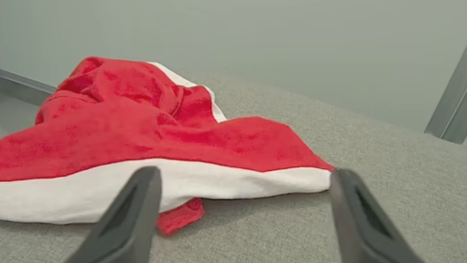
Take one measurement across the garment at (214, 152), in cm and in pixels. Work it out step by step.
Real span ≈ 23.6 cm
Endpoints: (9, 135), (326, 162)
Apparent span = sqrt((326 - 9)^2 + (162 - 135)^2) = 318 px
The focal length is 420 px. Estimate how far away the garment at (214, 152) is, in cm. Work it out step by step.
Depth = focal length * real span / apparent span = 420 * 23.6 / 318 = 31.2 cm
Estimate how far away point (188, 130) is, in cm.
31.9
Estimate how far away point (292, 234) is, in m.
0.294
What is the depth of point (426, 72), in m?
0.747
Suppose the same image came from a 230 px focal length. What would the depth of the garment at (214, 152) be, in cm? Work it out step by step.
Depth = focal length * real span / apparent span = 230 * 23.6 / 318 = 17.1 cm
